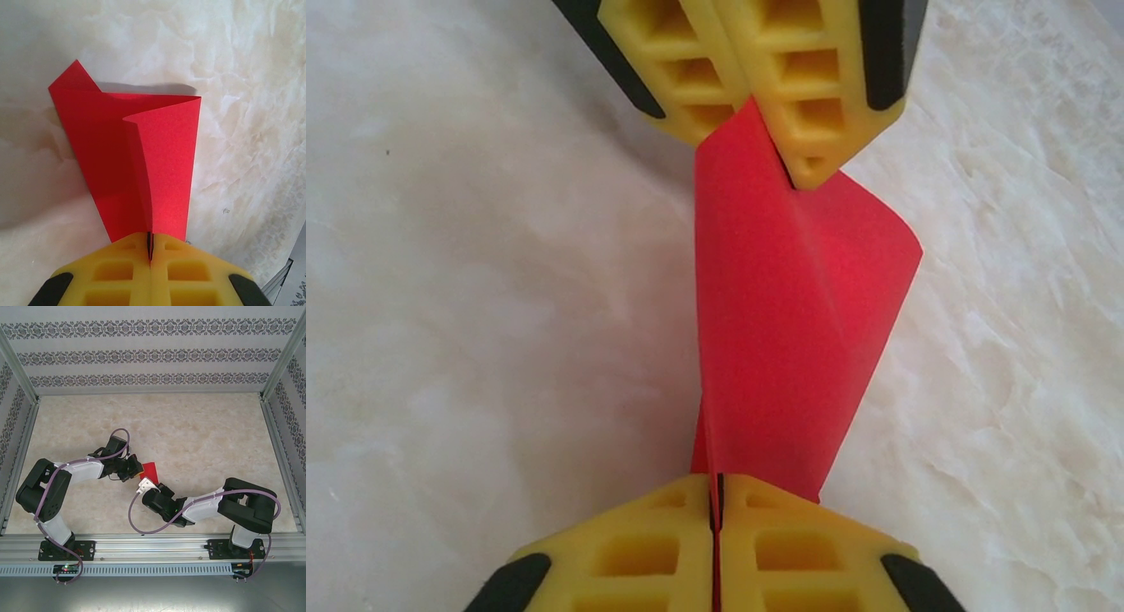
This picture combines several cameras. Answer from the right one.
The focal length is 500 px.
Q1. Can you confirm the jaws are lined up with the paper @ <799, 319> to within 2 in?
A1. Yes

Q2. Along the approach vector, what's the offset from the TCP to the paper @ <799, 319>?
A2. Roughly 0.029 m.

